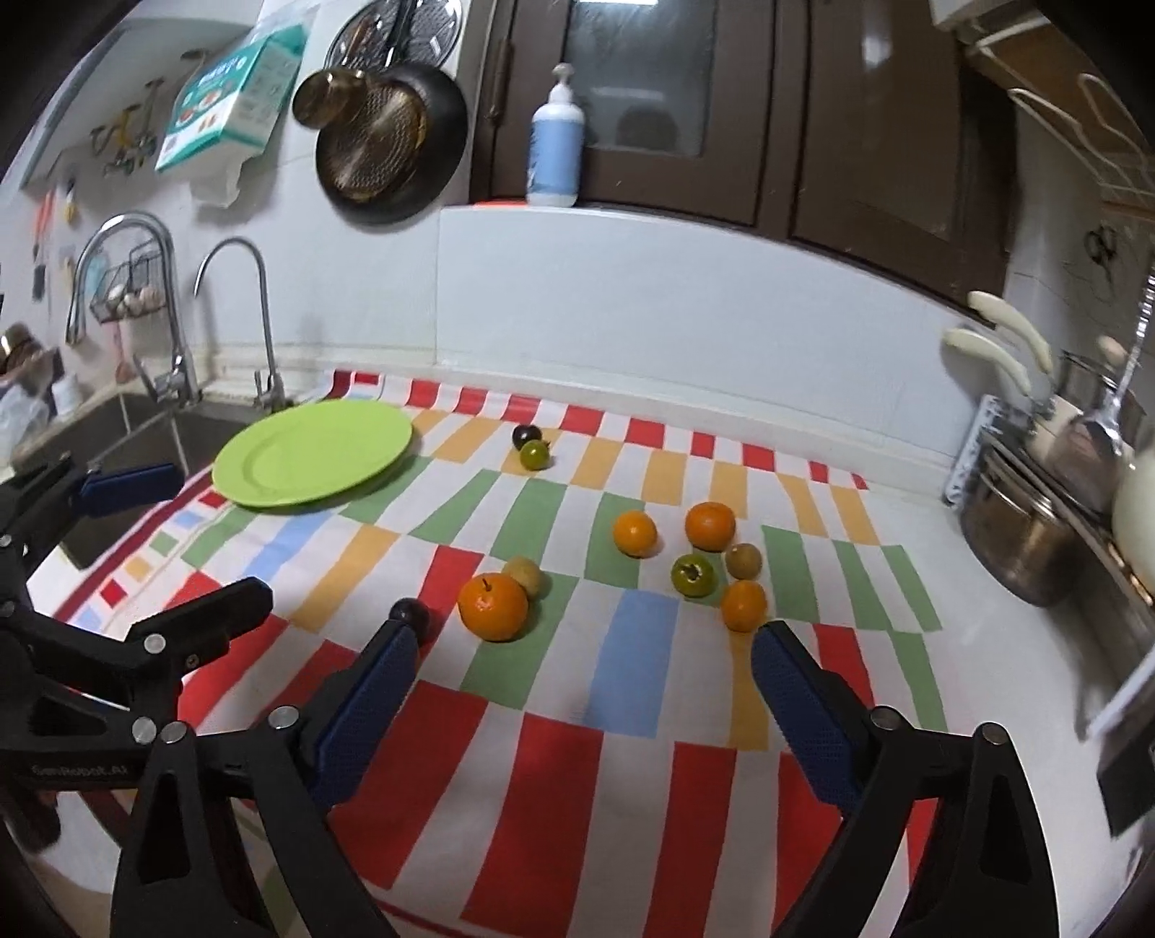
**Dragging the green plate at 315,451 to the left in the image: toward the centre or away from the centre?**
away from the centre

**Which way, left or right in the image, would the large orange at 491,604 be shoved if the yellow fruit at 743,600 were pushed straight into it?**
left

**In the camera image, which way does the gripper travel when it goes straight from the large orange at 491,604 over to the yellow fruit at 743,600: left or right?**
right

